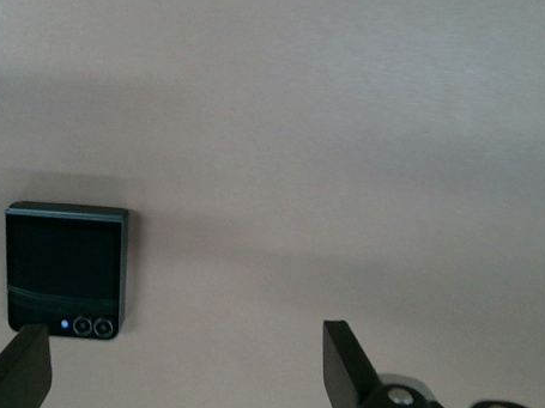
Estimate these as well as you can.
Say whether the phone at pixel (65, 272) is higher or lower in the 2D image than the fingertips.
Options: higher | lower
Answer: higher
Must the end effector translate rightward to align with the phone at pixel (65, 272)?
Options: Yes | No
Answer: No
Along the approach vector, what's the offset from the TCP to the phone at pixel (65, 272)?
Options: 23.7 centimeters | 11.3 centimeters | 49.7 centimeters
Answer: 11.3 centimeters
